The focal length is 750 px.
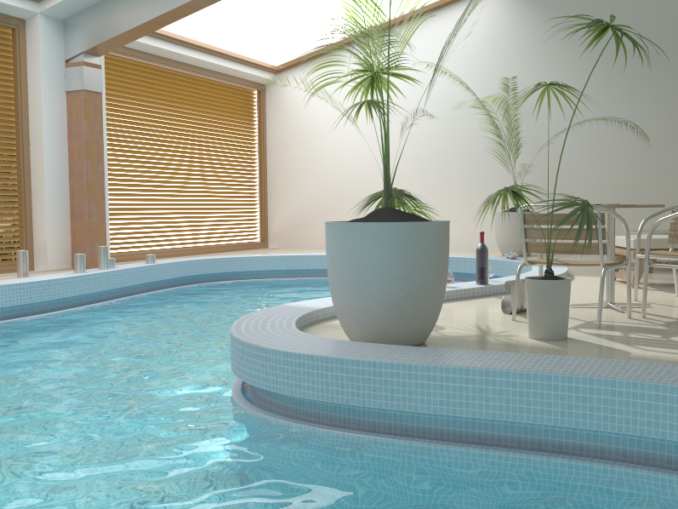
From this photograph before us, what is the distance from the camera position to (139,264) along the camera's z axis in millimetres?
9122

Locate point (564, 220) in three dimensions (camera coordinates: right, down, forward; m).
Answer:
(1.11, -0.17, 3.68)

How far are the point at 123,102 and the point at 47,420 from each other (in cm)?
816

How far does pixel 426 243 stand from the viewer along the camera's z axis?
3.71 m

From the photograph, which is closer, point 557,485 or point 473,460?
point 557,485

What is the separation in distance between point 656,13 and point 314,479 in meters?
10.4

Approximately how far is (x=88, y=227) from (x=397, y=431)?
7045 mm

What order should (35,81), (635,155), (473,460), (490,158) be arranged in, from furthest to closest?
(490,158) → (635,155) → (35,81) → (473,460)

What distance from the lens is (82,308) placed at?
768 cm

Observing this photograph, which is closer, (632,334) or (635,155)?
(632,334)

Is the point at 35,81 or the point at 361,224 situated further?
the point at 35,81

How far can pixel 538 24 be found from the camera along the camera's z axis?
11.6 meters

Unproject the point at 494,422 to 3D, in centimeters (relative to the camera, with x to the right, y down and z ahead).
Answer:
(64, 69, 306)

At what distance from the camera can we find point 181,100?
40.0 ft

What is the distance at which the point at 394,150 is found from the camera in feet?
42.0

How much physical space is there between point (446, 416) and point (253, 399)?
1.15 meters

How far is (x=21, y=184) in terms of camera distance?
910 centimetres

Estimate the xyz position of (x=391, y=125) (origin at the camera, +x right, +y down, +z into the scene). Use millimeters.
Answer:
(898, -2191, 12806)

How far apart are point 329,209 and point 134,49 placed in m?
4.35

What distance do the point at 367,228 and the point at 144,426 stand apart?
138 cm

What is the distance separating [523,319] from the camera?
476cm

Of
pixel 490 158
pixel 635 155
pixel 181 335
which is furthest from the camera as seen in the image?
pixel 490 158

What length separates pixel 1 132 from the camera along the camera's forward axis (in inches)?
358
